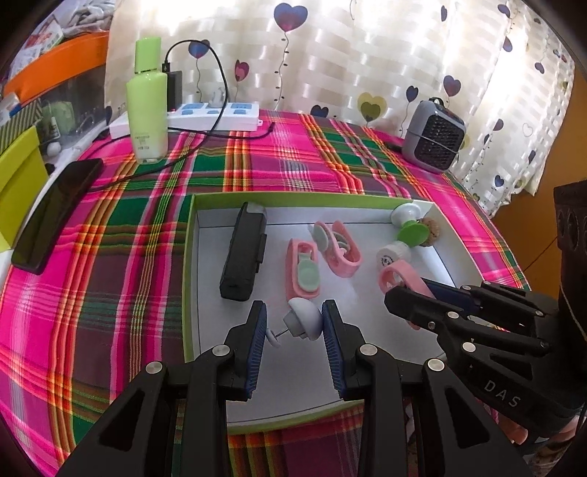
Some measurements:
Going straight from the power strip seen at column 212, row 113 to the point at column 462, row 342 covers 0.37m.
Relative to the camera, the point at column 462, row 342 sits at a depth of 0.08m.
In camera coordinates, the black box seen at column 243, row 252 has a depth of 0.13m.
The distance between the lens and the white tray seen at column 287, row 383 is 0.12m.
Seen from the camera, the point at column 359, row 124 lies at a depth of 0.47m.
In camera coordinates, the plaid tablecloth seen at column 109, row 293 has a depth of 0.12m.
The estimated depth of the small heater seen at column 434, row 141 from the camera is 0.31m.
